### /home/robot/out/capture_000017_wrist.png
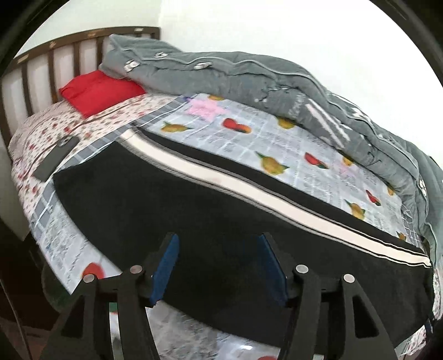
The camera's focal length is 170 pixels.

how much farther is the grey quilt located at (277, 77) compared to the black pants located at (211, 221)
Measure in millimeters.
Roughly 253 millimeters.

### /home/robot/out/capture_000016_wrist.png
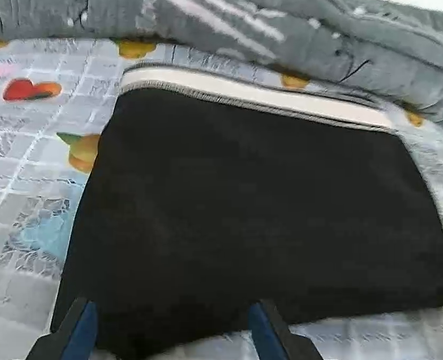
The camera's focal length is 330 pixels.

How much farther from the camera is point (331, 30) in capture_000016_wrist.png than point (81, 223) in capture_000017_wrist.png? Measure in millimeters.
274 millimeters.

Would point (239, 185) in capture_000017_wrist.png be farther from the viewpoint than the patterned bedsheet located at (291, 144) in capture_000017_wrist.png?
No.

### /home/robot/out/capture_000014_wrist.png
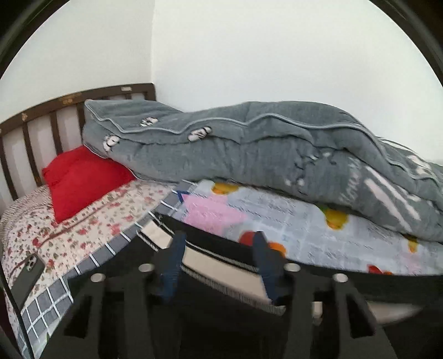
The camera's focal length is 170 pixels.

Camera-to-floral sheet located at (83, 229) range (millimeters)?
Roughly 281 millimeters.

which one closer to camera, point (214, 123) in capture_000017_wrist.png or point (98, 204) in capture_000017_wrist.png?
Point (98, 204) in capture_000017_wrist.png.

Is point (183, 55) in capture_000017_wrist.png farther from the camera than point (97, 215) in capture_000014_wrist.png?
Yes.

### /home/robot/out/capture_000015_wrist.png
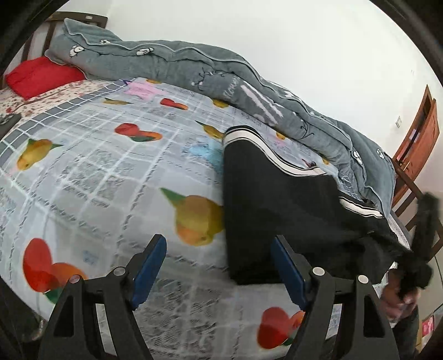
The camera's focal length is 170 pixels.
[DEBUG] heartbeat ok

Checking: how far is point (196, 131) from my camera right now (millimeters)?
Roughly 318 millimeters.

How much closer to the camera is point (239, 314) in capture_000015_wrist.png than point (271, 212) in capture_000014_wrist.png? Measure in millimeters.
184 millimeters.

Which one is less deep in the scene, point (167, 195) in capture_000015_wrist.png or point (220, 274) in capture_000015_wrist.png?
Point (220, 274) in capture_000015_wrist.png.

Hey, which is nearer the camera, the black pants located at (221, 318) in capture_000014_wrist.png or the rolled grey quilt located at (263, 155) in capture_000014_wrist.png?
The black pants.

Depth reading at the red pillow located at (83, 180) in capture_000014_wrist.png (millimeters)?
Roughly 386 millimeters.

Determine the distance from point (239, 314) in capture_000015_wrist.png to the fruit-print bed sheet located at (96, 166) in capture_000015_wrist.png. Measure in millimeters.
Roughly 215 millimeters.

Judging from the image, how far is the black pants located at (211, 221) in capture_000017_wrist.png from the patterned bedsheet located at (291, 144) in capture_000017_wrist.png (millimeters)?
Roughly 352 millimeters.

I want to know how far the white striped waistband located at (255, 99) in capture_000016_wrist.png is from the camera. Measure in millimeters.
Roughly 338 millimeters.

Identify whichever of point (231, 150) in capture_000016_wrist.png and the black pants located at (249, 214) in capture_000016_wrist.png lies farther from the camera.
Point (231, 150) in capture_000016_wrist.png.

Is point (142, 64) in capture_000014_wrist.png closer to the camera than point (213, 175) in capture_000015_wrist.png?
No.

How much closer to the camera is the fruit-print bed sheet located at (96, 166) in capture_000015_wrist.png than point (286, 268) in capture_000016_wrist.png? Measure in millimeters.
50 millimeters.

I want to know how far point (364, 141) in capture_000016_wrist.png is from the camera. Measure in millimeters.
Roughly 327 millimeters.

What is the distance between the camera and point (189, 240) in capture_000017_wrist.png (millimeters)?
Roughly 195 millimeters.

